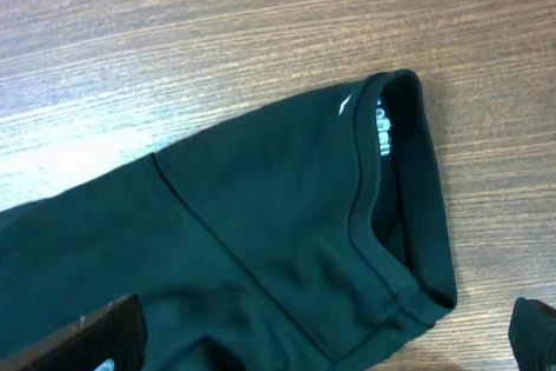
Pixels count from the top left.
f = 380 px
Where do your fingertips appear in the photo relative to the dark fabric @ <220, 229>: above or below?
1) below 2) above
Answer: 1) below
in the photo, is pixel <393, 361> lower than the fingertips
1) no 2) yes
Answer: 2) yes
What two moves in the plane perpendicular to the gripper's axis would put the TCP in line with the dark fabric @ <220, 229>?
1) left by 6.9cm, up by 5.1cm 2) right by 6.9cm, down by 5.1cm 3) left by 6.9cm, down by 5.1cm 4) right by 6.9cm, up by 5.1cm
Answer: 3) left by 6.9cm, down by 5.1cm
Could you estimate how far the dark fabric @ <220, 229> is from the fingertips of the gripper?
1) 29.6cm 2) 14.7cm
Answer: 2) 14.7cm
